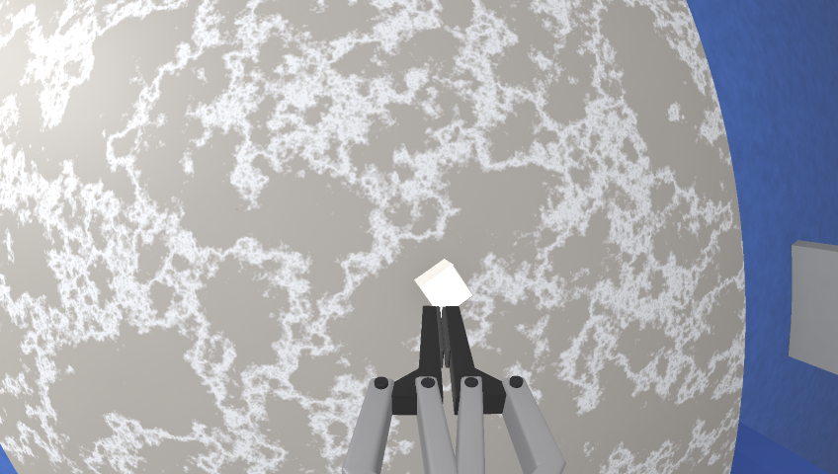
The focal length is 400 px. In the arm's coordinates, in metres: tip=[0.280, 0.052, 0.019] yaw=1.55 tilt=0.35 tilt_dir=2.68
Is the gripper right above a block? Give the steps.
Block: pixel (444, 285)
Going straight down, the gripper lands at: (410, 275)
Gap right in the picture: about 0.017 m
Gap up in the picture: about -0.002 m
Picture right, in the arm's axes = (cos(yaw), sin(yaw)) = (cos(1.55), sin(1.55)) = (0.021, 1.000)
Picture up, in the arm's axes = (-sin(yaw), cos(yaw)) = (-1.000, 0.021)
Move = gap right * picture right + gap up * picture up = 0.017 * (0.021, 1.000) + (-0.002) * (-1.000, 0.021) = (0.002, 0.017) m
Goal = tip + move = (0.280, 0.052) + (0.002, 0.017) = (0.282, 0.069) m
Length of the move = sqrt(0.002^2 + 0.017^2) = 0.017 m
Lined up (within 0.02 m)? 0.017 < 0.02, so yes
